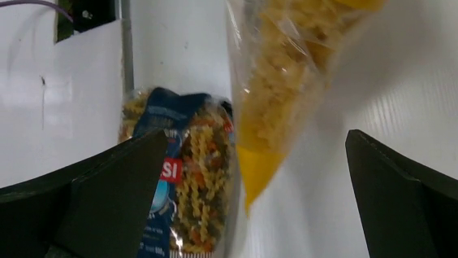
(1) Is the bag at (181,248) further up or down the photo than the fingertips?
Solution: down
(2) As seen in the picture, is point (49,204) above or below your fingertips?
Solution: below
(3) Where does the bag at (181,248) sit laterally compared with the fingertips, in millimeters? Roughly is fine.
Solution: left: 74
